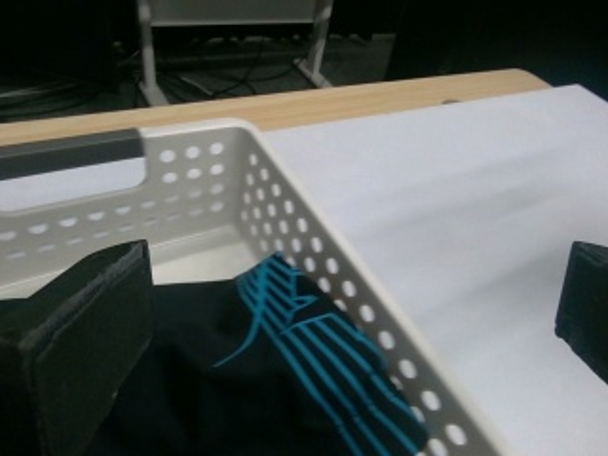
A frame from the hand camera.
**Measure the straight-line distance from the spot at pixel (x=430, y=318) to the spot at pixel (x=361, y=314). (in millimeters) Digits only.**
108

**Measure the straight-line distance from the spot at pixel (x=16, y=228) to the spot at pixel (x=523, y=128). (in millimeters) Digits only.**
524

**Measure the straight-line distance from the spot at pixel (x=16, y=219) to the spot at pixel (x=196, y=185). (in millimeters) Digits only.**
97

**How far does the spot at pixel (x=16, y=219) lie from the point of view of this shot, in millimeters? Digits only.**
220

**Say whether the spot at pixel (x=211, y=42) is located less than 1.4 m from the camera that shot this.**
no

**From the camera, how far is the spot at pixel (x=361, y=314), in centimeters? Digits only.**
19.1

